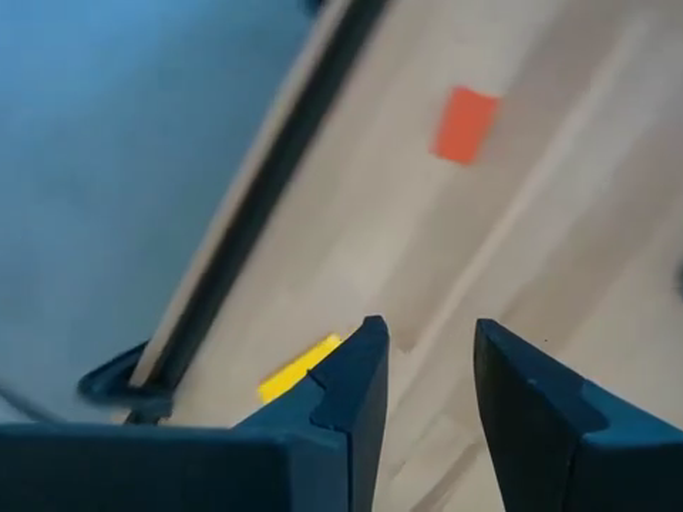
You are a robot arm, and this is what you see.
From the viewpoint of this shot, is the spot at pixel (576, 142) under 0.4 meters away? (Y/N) Y
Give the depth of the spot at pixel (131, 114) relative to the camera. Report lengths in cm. 124.7 centimeters
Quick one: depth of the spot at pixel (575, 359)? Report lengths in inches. 12.8 inches
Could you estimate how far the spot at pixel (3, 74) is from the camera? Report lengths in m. 1.333 meters
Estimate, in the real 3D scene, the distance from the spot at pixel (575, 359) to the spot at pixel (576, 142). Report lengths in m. 0.157 meters
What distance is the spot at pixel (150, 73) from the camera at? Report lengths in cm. 121.9 centimeters
